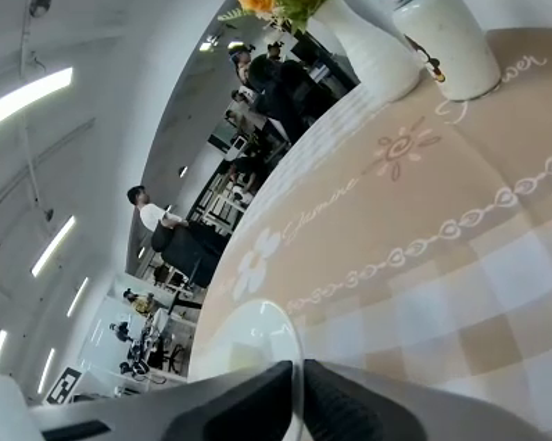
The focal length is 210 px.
Is the spot at pixel (236,298) in front of the spot at pixel (131,119), as seen from the camera? (Y/N)
Answer:
Y.
Is the spot at pixel (343,175) in front of the spot at pixel (119,350), as seen from the camera? (Y/N)
Answer:
Y.
Is the spot at pixel (164,187) in front of the spot at pixel (308,143), as seen from the camera? (Y/N)
Answer:
N.
Estimate how far the spot at pixel (131,119) lies from the spot at pixel (164,187) in the physical scene.
Answer:
1.79 m.
need distance the spot at pixel (236,298) to the spot at pixel (343,175)
Answer:
0.32 m.
Work out how far the spot at pixel (218,113) is from the camera's viewpoint.
Answer:
4.30 m.
